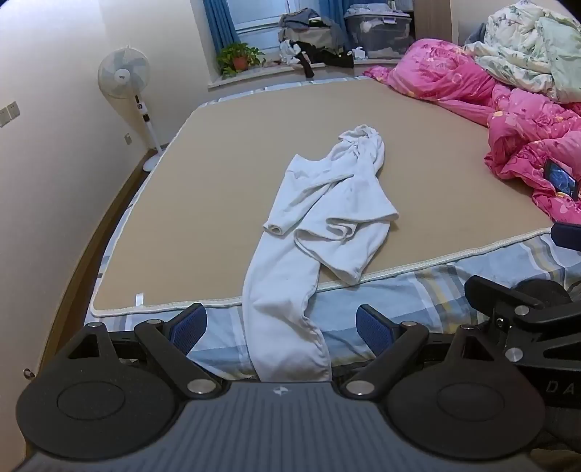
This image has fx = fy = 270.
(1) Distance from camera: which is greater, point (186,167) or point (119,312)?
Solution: Point (186,167).
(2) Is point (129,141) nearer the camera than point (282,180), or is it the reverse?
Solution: Point (282,180).
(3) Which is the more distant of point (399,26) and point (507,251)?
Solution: Point (399,26).
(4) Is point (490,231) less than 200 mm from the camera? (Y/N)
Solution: N.
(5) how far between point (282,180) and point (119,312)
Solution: 516 mm.
